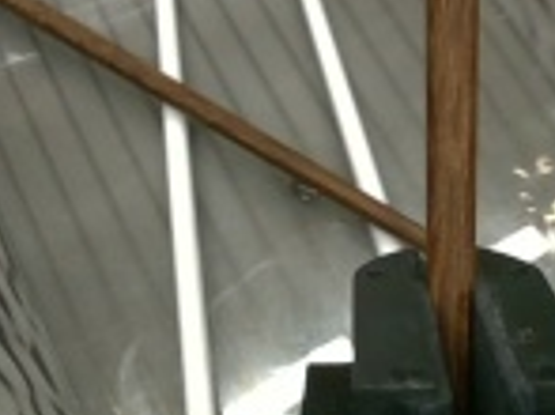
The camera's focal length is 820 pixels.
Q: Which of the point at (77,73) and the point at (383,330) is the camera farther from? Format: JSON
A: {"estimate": "point at (77,73)"}
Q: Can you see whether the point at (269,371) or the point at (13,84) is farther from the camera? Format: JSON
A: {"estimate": "point at (13,84)"}
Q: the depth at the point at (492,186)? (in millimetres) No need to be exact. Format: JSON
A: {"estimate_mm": 209}
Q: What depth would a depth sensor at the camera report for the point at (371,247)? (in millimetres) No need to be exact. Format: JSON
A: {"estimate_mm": 208}
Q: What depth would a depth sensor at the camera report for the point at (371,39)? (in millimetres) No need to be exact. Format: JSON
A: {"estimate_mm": 229}
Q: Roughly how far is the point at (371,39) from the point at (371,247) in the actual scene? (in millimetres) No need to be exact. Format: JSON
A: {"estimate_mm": 61}
